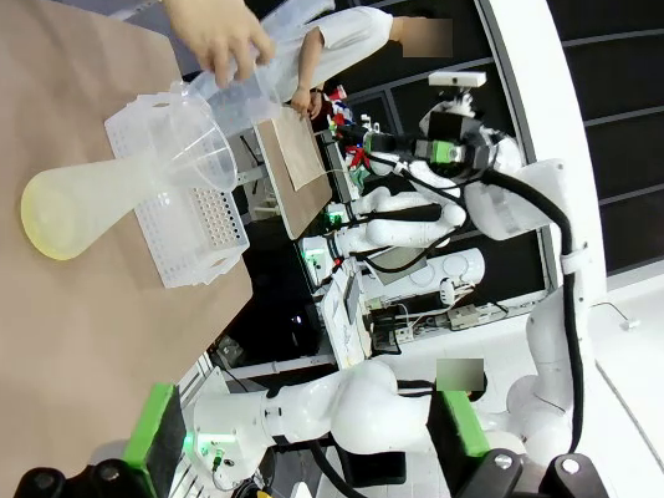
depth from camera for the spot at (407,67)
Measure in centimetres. 466.4 cm.
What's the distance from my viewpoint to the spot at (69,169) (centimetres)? 43.8 cm.
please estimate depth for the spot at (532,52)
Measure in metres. 4.064 m.
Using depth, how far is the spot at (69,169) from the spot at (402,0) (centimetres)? 498.2 cm.
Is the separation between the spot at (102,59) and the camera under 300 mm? No.
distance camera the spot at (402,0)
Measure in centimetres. 448.3 cm.
